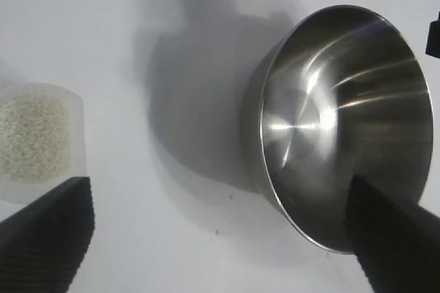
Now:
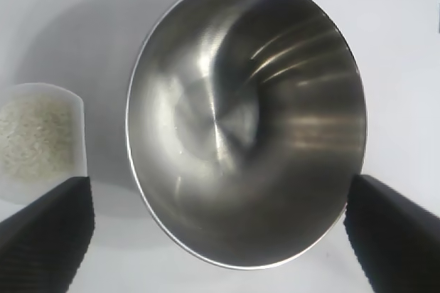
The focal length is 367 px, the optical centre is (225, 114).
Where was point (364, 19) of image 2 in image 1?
hidden
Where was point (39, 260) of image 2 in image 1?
on the gripper
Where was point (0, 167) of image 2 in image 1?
[0, 167]
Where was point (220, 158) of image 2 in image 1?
moved
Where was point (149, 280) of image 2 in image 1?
[150, 281]
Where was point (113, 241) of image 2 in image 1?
[114, 241]
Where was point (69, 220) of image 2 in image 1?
on the gripper
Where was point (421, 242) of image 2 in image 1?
on the gripper
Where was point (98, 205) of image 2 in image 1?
[99, 205]
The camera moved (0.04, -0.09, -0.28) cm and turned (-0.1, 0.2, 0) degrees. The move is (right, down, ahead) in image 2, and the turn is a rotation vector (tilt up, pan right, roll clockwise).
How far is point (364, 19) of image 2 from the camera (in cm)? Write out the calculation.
In image 1: hidden, so can't triangulate
Depth ≈ 40.6 cm
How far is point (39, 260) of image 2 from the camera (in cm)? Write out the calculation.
In image 1: it moves with the camera, so can't triangulate
Depth ≈ 9.0 cm
